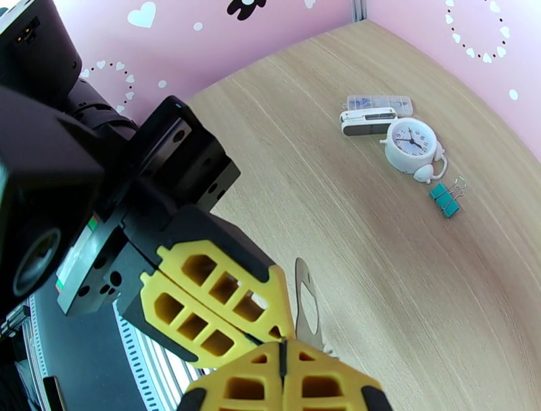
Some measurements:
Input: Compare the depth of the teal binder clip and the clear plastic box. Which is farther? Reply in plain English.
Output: Of the teal binder clip and the clear plastic box, the camera is farther from the clear plastic box.
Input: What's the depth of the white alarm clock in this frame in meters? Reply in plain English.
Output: From where the picture was taken, the white alarm clock is about 0.410 m away.
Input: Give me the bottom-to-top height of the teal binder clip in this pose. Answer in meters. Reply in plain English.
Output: The teal binder clip stands 0.020 m high.
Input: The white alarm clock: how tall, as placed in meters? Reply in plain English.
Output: The white alarm clock rises 0.041 m from the work surface.
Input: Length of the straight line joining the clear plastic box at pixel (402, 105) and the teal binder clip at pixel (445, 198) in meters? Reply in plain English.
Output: Straight-line distance, the clear plastic box at pixel (402, 105) to the teal binder clip at pixel (445, 198): 0.202 m.
